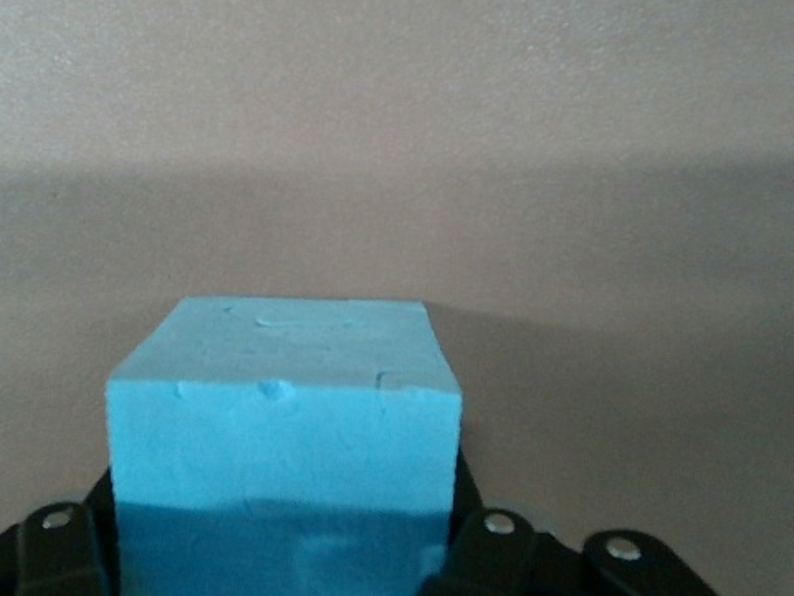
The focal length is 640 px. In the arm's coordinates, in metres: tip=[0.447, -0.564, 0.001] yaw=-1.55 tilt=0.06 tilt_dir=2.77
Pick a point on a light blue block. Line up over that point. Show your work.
Light blue block: pixel (282, 444)
Where the gripper would land: (295, 478)
Error right in the picture ≈ 0.003 m
Error up in the picture ≈ 0.033 m
Picture right, in the arm's axes = (cos(yaw), sin(yaw)) = (cos(-1.55), sin(-1.55)) = (0.021, -1.000)
Picture up, in the arm's axes = (-sin(yaw), cos(yaw)) = (1.000, 0.021)
Move = error right × picture right + error up × picture up = 0.003 × (0.021, -1.000) + 0.033 × (1.000, 0.021) = (0.033, -0.002) m
New position = tip + move = (0.447, -0.564) + (0.033, -0.002) = (0.480, -0.566) m
Length of the move = √(0.033² + (-0.002)²) = 0.033 m
Lined up to begin with (within 0.02 m)? 0.033 ≥ 0.02, so no
